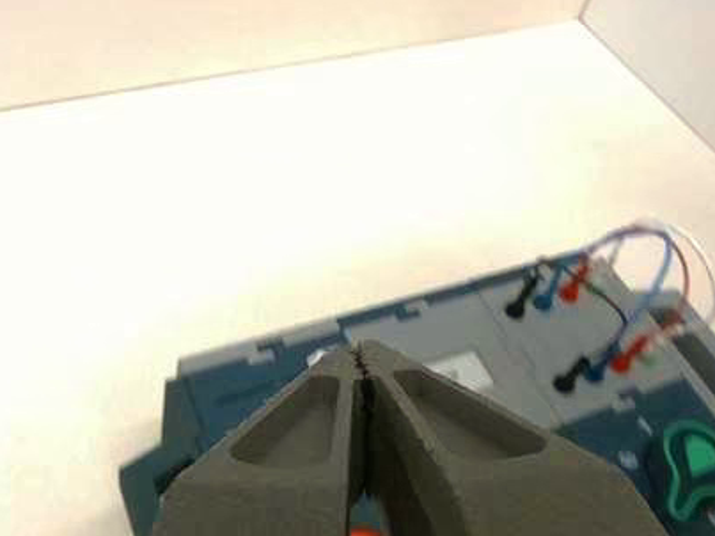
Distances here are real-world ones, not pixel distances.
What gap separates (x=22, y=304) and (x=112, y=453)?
0.131m

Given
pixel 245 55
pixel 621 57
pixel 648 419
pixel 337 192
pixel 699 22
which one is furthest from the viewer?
pixel 621 57

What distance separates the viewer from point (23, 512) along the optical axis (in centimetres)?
44.1

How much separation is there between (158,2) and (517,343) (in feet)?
1.317

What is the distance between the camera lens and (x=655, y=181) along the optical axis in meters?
0.767

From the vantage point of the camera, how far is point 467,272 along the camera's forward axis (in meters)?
0.637

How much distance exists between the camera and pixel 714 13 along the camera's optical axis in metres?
0.772

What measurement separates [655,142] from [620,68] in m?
0.124

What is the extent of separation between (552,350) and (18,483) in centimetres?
33.7

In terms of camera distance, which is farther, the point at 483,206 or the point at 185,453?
the point at 483,206

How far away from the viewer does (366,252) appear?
625 mm

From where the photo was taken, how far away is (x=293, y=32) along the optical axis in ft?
2.380

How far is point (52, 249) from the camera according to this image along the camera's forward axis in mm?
558

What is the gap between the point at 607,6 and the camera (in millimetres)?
877

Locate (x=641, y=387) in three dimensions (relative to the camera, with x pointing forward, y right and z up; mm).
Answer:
(492, 175, -74)

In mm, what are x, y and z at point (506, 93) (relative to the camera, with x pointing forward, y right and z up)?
(803, 153, 182)

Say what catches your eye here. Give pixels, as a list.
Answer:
- box [265,396]

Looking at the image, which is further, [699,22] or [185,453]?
[699,22]
